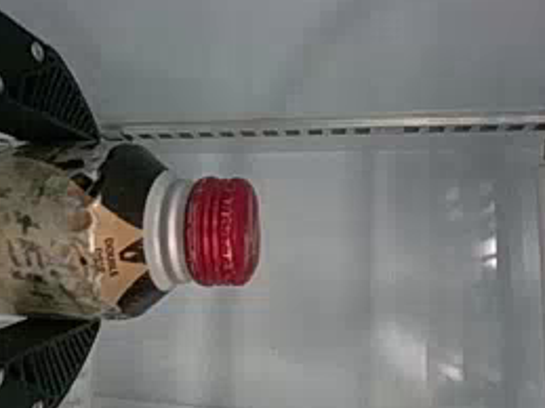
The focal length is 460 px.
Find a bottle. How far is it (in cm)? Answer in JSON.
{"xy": [62, 230], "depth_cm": 13.6}
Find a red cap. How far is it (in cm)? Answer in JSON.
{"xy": [224, 207], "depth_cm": 13.7}
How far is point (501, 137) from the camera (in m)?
0.268
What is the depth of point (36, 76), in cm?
14.0
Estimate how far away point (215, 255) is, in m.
0.136
